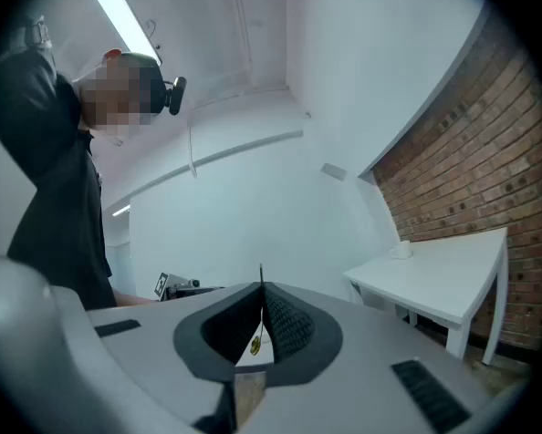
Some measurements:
Prompt: Which is farther out, the surface at x=314, y=298 or the surface at x=199, y=131?
A) the surface at x=199, y=131 B) the surface at x=314, y=298
Response: A)

Prompt: Which sits in front relative to the camera, the surface at x=345, y=172 or the surface at x=365, y=269?
A) the surface at x=345, y=172 B) the surface at x=365, y=269
Response: B)

Prompt: Say how far the surface at x=199, y=131 is from the surface at x=345, y=172.
A) 146 inches B) 69 inches
Response: B)

Prompt: Now determine: the surface at x=182, y=194 or the surface at x=323, y=261, which is farther from the camera?
A) the surface at x=182, y=194 B) the surface at x=323, y=261
Response: A)

